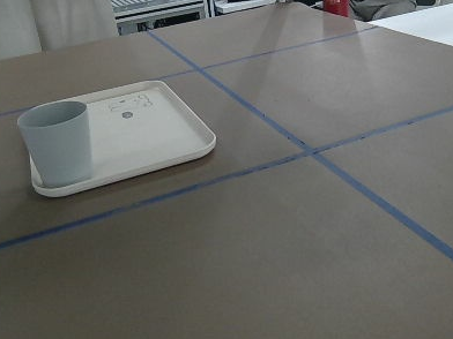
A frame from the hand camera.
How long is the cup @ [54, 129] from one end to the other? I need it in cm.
10.0 cm

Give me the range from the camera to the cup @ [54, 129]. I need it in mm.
567 mm

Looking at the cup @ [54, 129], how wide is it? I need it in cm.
6.6 cm

